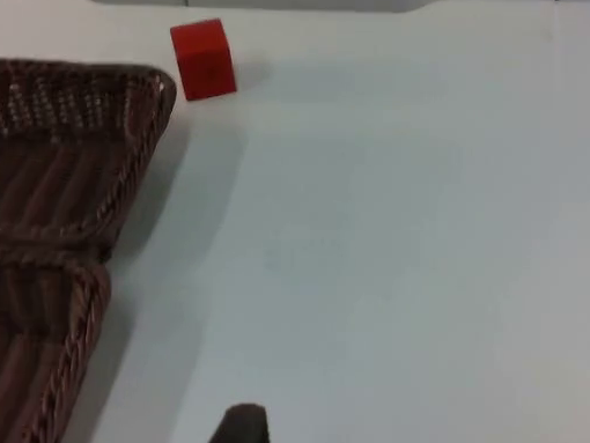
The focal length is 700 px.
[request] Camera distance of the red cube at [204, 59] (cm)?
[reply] 64 cm
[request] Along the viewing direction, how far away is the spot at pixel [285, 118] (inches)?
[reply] 25 in
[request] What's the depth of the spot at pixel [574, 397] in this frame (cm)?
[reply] 43 cm
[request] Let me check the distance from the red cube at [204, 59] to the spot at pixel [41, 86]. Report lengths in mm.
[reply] 140 mm
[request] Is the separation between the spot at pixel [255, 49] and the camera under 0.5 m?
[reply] no
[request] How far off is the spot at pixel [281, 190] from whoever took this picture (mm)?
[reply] 575 mm
